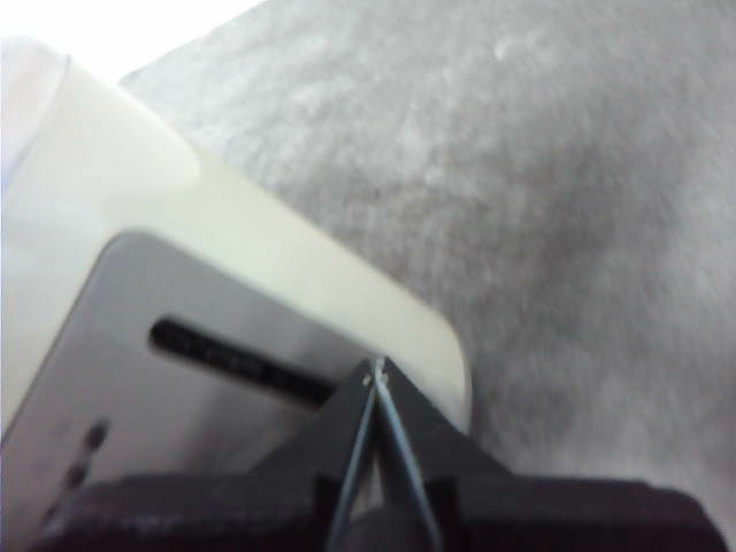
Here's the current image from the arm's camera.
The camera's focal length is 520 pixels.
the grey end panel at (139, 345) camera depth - 10.4 cm
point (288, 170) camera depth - 37.9 cm
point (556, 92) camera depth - 24.5 cm
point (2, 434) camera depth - 8.9 cm
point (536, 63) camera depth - 26.1 cm
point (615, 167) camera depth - 20.9 cm
